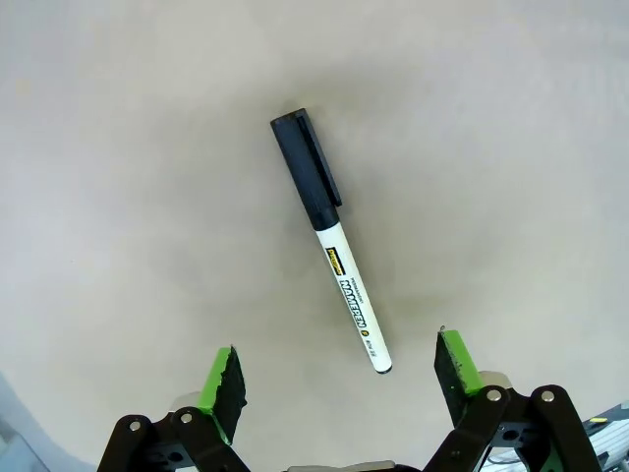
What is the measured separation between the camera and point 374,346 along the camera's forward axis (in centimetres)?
18.2

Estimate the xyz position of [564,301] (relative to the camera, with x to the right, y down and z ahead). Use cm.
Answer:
(14.6, 3.0, 17.5)

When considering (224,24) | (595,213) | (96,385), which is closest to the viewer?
(224,24)

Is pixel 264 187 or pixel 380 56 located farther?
pixel 264 187

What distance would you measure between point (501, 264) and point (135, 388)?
25.2 centimetres

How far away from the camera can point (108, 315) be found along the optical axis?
196 mm

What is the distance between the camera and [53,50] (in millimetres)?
134

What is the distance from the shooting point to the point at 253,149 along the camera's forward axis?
0.506ft

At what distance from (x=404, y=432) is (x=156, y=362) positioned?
0.174 m

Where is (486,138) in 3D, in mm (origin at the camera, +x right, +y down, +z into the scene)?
(77, -52, 145)

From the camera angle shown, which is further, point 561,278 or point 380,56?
point 561,278

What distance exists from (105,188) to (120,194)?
10 millimetres

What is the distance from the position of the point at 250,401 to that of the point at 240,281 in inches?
3.51

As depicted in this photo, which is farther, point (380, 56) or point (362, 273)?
point (362, 273)

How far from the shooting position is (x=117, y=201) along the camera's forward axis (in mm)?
167

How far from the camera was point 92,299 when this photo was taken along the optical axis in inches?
7.57

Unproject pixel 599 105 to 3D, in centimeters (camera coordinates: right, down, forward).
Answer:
(14.5, -7.5, 13.2)

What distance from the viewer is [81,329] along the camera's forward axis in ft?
0.668

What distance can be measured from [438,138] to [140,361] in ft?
0.726

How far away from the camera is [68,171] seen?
161 mm

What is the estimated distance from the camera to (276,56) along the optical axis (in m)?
0.138

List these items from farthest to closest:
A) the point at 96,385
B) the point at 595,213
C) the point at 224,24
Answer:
the point at 96,385, the point at 595,213, the point at 224,24

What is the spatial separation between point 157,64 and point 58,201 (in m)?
0.101
